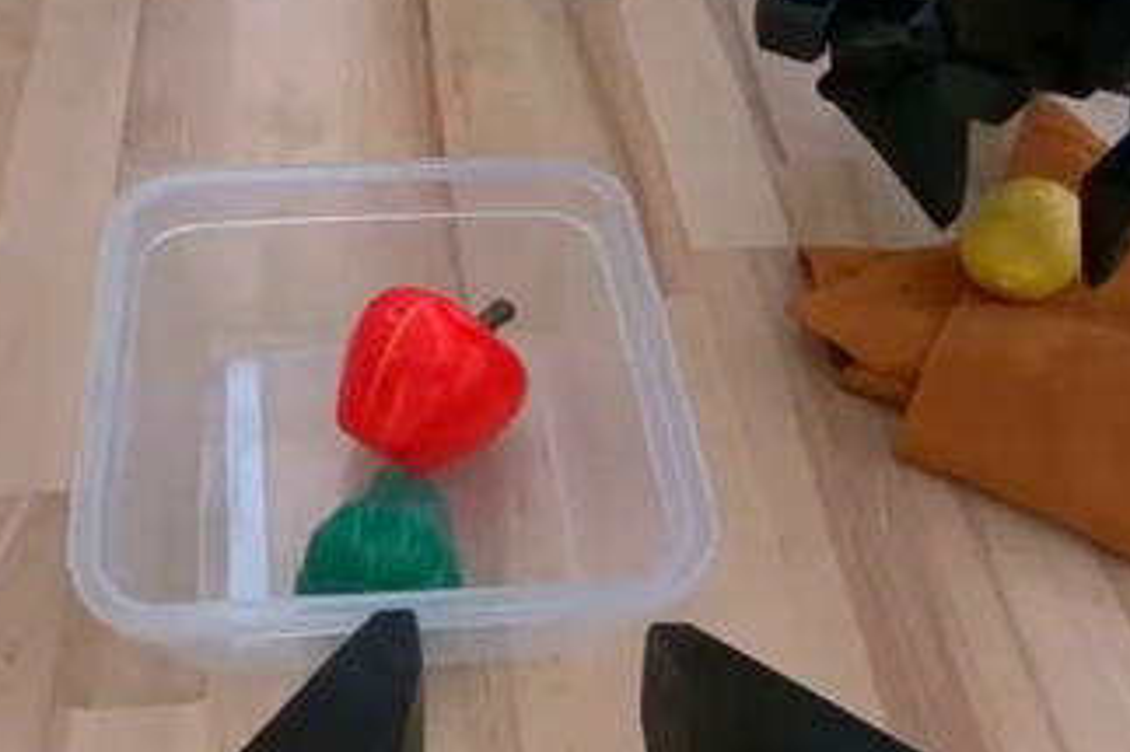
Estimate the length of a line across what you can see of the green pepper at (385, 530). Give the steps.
True size: about 3.9 cm
Edges: (313, 534), (450, 528)
Size in pixels = sqrt((450 - 313)^2 + (534 - 528)^2) = 137 px
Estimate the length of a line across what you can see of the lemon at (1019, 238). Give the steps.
True size: about 4.6 cm
Edges: (1019, 180), (1019, 299)
Size in pixels = 299 - 180 = 119 px
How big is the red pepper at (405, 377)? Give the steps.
True size: about 5.9 cm
Edges: (342, 368), (522, 396)
Size in pixels = sqrt((522 - 342)^2 + (396 - 368)^2) = 182 px
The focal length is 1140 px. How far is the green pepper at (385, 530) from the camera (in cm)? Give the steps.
Distance = focal length * true size / size in pixels = 1140 * 3.9 / 137 = 32.5 cm
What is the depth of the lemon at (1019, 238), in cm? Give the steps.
Distance = focal length * true size / size in pixels = 1140 * 4.6 / 119 = 44.1 cm
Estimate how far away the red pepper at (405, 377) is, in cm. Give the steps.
Distance = focal length * true size / size in pixels = 1140 * 5.9 / 182 = 37.0 cm
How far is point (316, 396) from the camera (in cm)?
40.6
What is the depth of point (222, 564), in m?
0.365
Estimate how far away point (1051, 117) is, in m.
0.460
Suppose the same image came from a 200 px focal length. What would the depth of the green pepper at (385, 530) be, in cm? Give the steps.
Distance = focal length * true size / size in pixels = 200 * 3.9 / 137 = 5.7 cm
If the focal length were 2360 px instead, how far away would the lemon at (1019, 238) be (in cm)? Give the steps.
Distance = focal length * true size / size in pixels = 2360 * 4.6 / 119 = 91.2 cm
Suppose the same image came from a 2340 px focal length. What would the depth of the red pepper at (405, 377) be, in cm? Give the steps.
Distance = focal length * true size / size in pixels = 2340 * 5.9 / 182 = 75.9 cm
